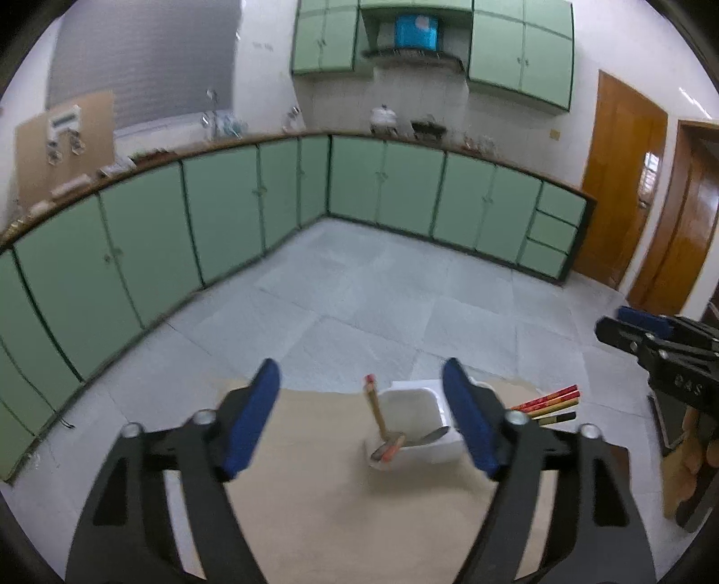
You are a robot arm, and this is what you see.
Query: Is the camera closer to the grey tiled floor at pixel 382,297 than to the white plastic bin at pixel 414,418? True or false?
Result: false
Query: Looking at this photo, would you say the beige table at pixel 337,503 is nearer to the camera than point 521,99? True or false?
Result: true
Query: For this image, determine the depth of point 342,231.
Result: I'd say 219.1 centimetres.
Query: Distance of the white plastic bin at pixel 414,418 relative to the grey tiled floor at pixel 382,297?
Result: I get 123.6 centimetres.
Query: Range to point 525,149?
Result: About 182.5 centimetres from the camera.
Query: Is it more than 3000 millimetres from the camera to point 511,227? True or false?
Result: false
